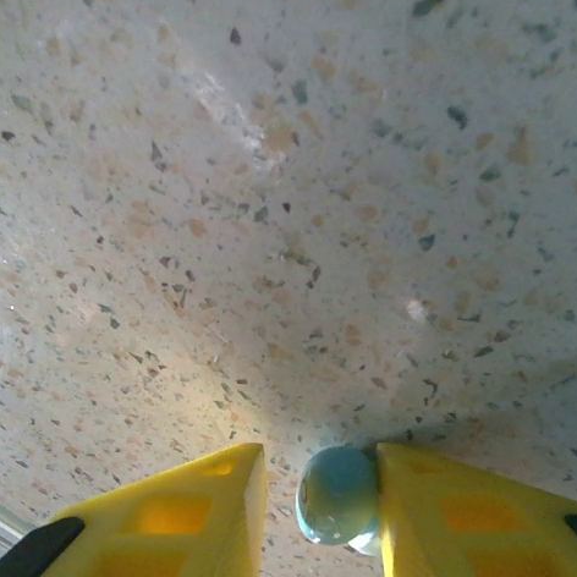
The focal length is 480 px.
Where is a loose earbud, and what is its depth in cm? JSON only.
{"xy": [338, 494], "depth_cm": 8.4}
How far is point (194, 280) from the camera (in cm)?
8.1
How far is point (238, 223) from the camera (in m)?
0.072
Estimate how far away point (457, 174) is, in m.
0.060
